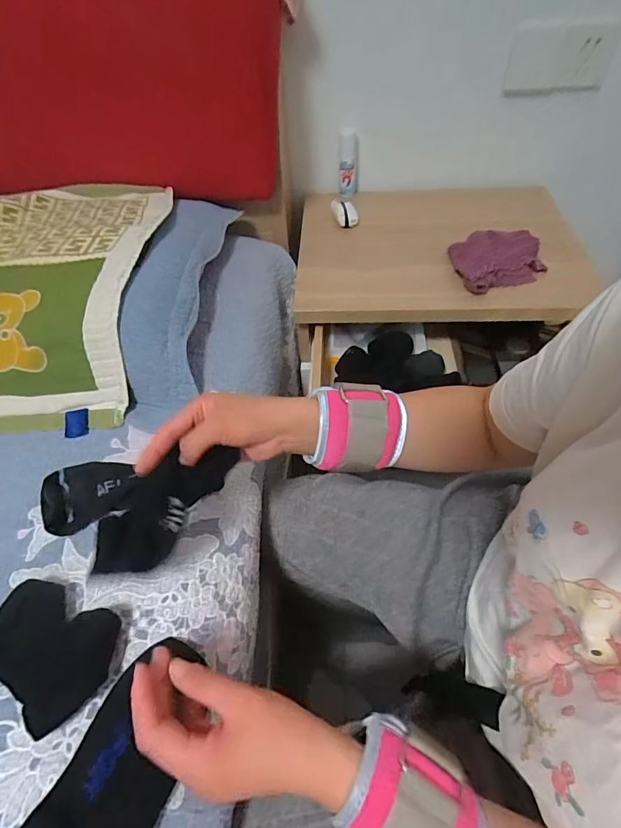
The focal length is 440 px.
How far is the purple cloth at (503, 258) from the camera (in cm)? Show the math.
Endpoints: (451, 264), (545, 265)
Physical size ≈ 15.9 cm
Size in the image = √((545 − 451)² + (265 − 264)²) = 94 px
Distance from the camera = focal length × physical size / size in the image = 440 × 15.9 / 94 = 74.4 cm
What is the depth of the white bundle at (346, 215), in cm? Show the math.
Endpoints: (344, 199), (344, 228)
Physical size ≈ 5.8 cm
Size in the image = 228 − 199 = 29 px
Distance from the camera = focal length × physical size / size in the image = 440 × 5.8 / 29 = 88.0 cm
